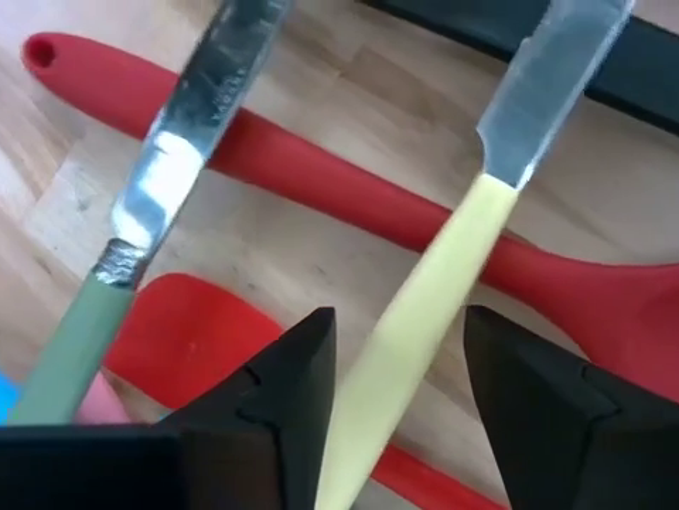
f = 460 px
Aligning with the red slotted turner at (539, 276). Lateral correction? Vertical correction?
Answer: Roughly 0.029m to the right and 0.014m up.
Relative move from jaws to the green handle at (72, 340)?
Answer: Should be 0.081m to the left, 0.002m down and 0.001m back.
